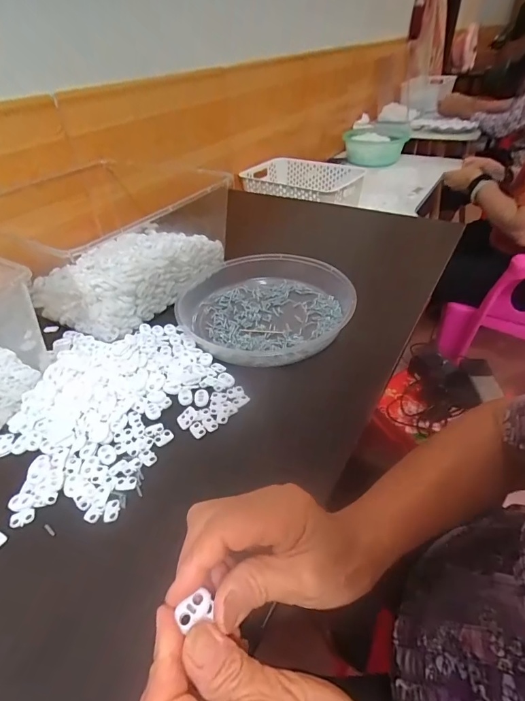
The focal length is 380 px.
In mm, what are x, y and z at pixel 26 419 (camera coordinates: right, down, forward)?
(-245, 72, 395)

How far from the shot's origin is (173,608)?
0.650ft

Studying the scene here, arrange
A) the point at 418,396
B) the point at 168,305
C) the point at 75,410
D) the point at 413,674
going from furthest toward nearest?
the point at 418,396
the point at 168,305
the point at 75,410
the point at 413,674

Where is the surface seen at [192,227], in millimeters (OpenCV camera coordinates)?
(-142, -250, 774)

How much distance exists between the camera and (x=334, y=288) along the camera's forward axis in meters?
0.546

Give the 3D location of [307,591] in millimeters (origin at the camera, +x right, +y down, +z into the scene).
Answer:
(24, 127, 200)

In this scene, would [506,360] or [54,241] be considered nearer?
[54,241]

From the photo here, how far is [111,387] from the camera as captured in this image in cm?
41.8

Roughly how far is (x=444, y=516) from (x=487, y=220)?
1.167 m

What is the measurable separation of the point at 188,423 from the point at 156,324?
0.611ft

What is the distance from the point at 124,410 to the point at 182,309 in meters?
0.187

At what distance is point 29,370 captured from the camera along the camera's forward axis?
45.2 centimetres

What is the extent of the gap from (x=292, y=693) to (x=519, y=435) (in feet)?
0.773

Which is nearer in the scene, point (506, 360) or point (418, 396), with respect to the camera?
point (418, 396)

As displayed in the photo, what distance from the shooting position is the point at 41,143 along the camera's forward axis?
630mm

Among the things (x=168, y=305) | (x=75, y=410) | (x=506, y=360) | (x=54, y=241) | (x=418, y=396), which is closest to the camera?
(x=75, y=410)

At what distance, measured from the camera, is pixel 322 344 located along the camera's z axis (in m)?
0.465

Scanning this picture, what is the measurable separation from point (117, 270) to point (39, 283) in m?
0.225

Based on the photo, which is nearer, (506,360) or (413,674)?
(413,674)

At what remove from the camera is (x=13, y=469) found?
35.8 cm

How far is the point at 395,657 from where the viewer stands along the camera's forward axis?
345mm

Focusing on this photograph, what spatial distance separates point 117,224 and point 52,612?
0.676m

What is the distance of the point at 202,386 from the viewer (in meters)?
0.429
